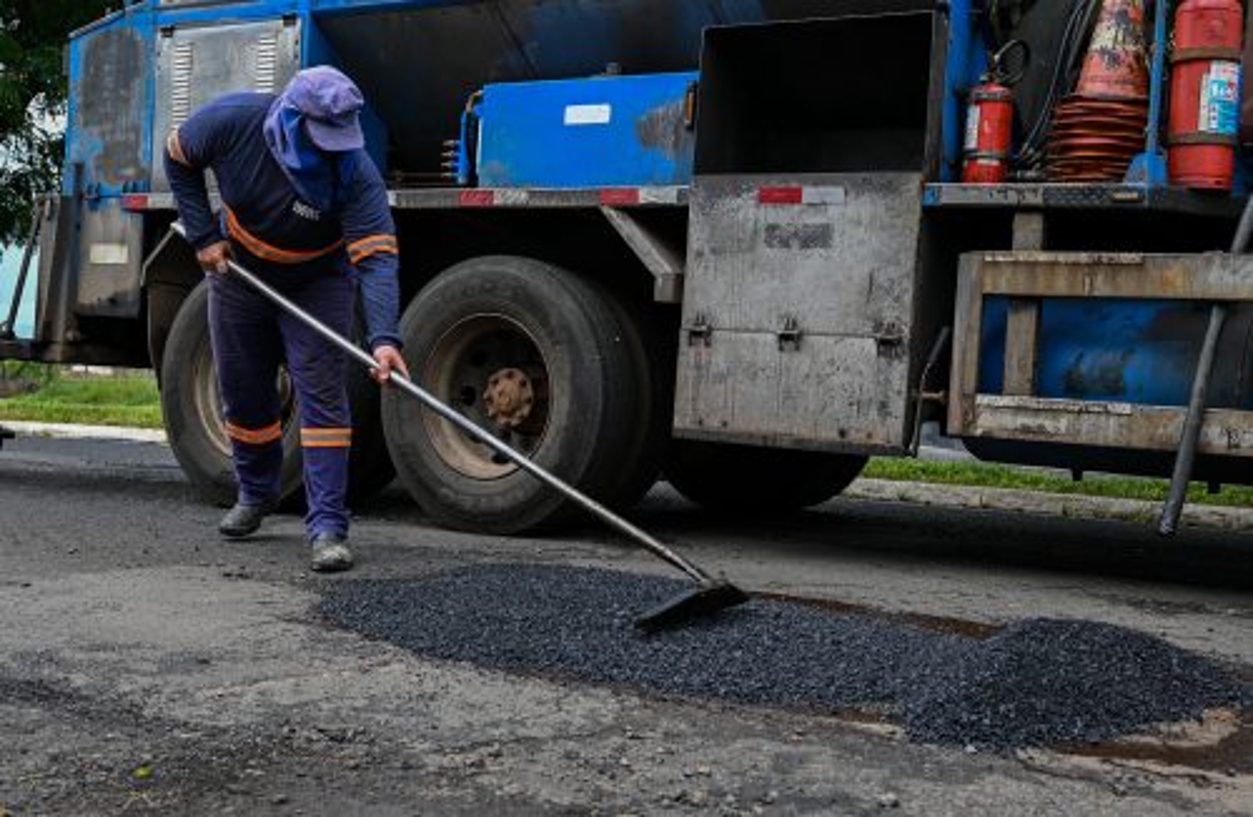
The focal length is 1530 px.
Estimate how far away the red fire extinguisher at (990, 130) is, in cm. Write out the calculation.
Opposite edges: (991, 77), (985, 183)
True size ≈ 35.5 cm
Apparent size = √((991 - 985)² + (183 - 77)²) = 106 px
Depth = focal length × true size / apparent size = 1530 × 35.5 / 106 = 512.4 cm
